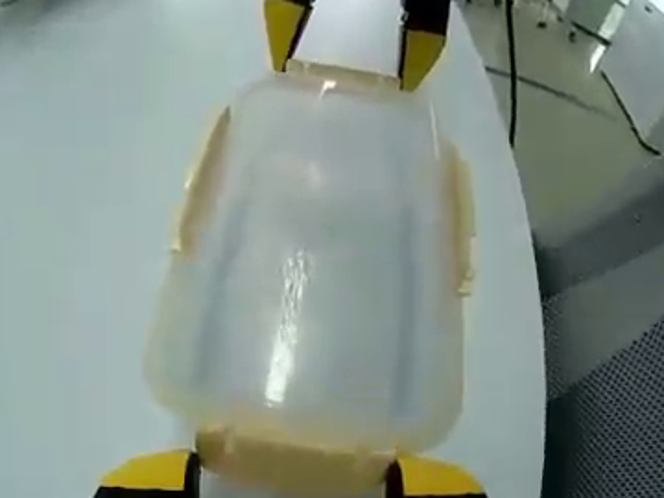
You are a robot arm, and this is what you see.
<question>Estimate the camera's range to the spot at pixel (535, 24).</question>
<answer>Estimated at 92.8 in.</answer>
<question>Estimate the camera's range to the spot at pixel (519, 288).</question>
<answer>Estimated at 9.1 in.</answer>
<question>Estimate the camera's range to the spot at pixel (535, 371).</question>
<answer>Estimated at 8.0 in.</answer>
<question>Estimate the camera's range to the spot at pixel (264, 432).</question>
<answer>Estimated at 4.4 in.</answer>
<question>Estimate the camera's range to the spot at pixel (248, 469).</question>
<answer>Estimated at 4.3 in.</answer>
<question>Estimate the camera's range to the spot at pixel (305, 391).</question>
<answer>Estimated at 7.0 in.</answer>
